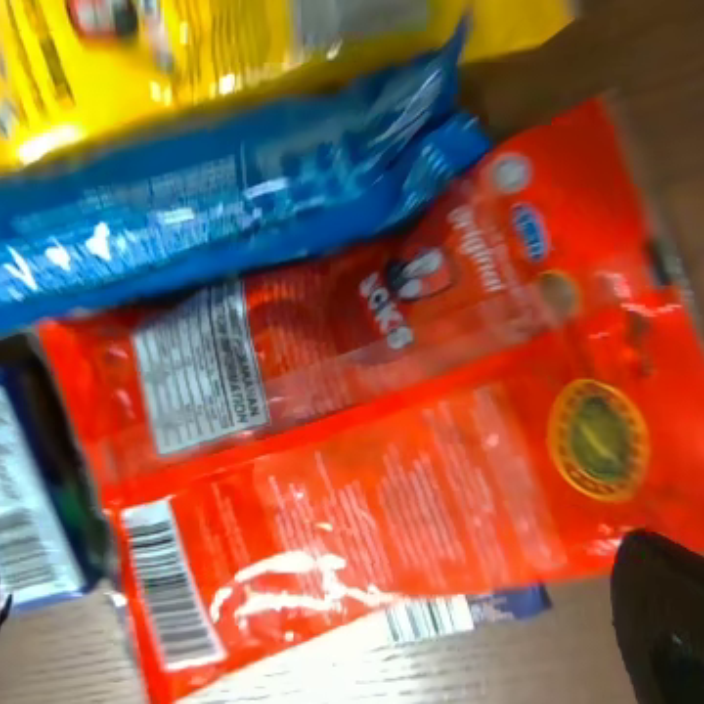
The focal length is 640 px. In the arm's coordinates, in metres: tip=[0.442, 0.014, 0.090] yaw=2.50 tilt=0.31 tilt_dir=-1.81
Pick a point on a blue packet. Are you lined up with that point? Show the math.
Blue packet: at (145, 216)
Going straight down, the gripper lands at: (323, 470)
Gap right in the image ~ -0.042 m
Gap up in the image ~ 0.057 m
Image right, in the arm's axes = (cos(yaw), sin(yaw)) = (cos(2.50), sin(2.50)) = (-0.801, 0.598)
Image up, in the arm's axes = (-sin(yaw), cos(yaw)) = (-0.598, -0.801)
Move = gap right * image right + gap up * image up = -0.042 * (-0.801, 0.598) + 0.057 * (-0.598, -0.801) = (0.000, -0.071) m
New position = tip + move = (0.442, 0.014) + (0.000, -0.071) = (0.442, -0.057) m
Length of the move = sqrt(0.000**2 + (-0.071)**2) = 0.071 m
Lined up (within 0.02 m)? 0.071 >= 0.02, so no
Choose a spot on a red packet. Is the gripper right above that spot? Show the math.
Red packet: at (399, 450)
Going straight down, the gripper lands at: (323, 470)
Gap right in the image ~ 0.017 m
Gap up in the image ~ 0.005 m
Image right, in the arm's axes = (cos(yaw), sin(yaw)) = (cos(2.50), sin(2.50)) = (-0.801, 0.598)
Image up, in the arm's axes = (-sin(yaw), cos(yaw)) = (-0.598, -0.801)
Move = gap right * image right + gap up * image up = 0.017 * (-0.801, 0.598) + 0.005 * (-0.598, -0.801) = (-0.017, 0.006) m
New position = tip + move = (0.442, 0.014) + (-0.017, 0.006) = (0.425, 0.020) m
Length of the move = sqrt((-0.017)**2 + 0.006**2) = 0.018 m
Lined up (within 0.02 m)? 0.018 < 0.02, so yes
